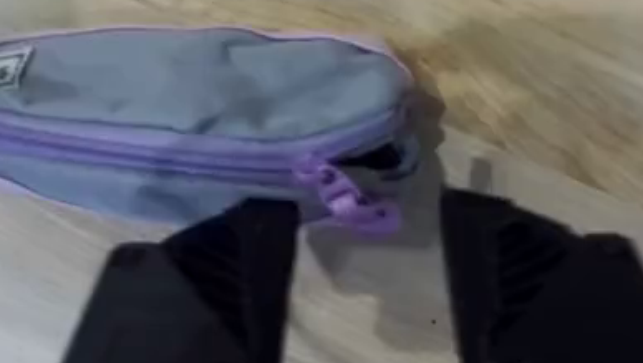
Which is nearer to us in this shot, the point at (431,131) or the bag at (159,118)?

the bag at (159,118)

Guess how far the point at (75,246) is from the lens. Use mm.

310 mm

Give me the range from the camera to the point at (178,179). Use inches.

7.5 in

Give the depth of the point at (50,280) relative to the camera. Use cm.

31.6 cm

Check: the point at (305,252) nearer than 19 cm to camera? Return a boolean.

false

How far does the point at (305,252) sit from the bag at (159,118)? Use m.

0.116 m

